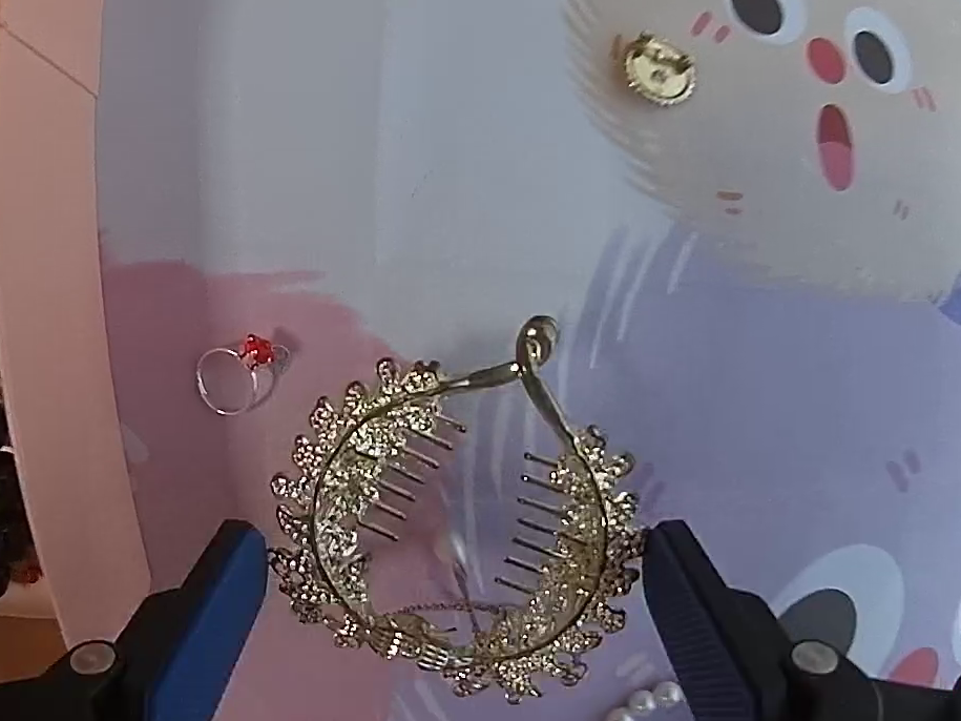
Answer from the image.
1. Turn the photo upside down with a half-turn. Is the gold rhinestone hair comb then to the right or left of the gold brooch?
Right
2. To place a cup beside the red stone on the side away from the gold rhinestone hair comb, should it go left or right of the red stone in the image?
Left
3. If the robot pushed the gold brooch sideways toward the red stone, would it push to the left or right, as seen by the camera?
Left
